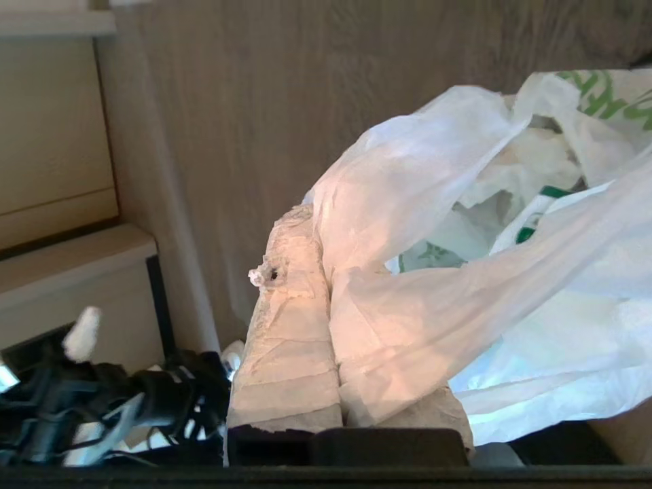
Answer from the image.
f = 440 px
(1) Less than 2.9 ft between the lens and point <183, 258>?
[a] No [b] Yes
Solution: a
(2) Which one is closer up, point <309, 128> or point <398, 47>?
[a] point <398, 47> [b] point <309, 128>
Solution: a
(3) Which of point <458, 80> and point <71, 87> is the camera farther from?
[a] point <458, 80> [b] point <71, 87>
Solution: b
